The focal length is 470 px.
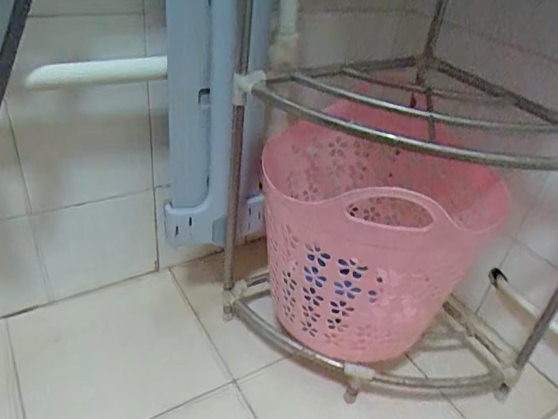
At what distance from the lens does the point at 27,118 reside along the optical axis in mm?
667

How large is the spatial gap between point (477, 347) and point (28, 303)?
0.799m

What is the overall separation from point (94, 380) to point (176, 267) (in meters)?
0.268

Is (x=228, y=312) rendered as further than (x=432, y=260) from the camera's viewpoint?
Yes

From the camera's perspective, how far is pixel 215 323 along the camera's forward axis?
34.75 inches

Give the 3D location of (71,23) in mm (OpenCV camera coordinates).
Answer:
(-276, -248, 621)

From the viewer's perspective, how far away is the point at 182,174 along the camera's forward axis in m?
0.825

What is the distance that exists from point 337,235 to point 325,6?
0.406m

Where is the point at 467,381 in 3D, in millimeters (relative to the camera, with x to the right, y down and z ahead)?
(291, 265, 719)

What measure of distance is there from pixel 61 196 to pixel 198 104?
11.89 inches

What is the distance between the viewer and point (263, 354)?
850 mm

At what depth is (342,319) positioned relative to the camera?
645 mm

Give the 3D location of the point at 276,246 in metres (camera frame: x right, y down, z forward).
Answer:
(-0.004, 0.050, 0.639)

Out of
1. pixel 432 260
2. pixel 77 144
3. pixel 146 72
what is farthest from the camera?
pixel 77 144

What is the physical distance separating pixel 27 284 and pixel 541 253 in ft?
2.964

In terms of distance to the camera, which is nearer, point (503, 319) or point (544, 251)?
point (544, 251)

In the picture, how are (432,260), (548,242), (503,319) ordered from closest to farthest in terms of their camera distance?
(432,260) → (548,242) → (503,319)

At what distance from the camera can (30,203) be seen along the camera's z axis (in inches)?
31.10

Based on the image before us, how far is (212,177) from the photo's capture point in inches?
30.33

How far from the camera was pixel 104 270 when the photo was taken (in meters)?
0.870

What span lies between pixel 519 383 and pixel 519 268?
0.657 ft

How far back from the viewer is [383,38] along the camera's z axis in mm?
805

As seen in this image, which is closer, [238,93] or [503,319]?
[238,93]
